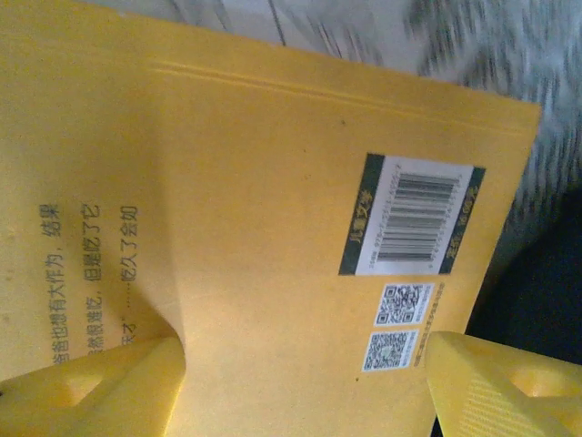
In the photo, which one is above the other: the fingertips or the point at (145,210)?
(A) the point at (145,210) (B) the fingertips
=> A
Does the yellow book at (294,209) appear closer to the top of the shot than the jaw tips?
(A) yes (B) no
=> A
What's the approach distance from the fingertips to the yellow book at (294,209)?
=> 0.3 inches.
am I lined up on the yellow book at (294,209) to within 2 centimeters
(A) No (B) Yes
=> A
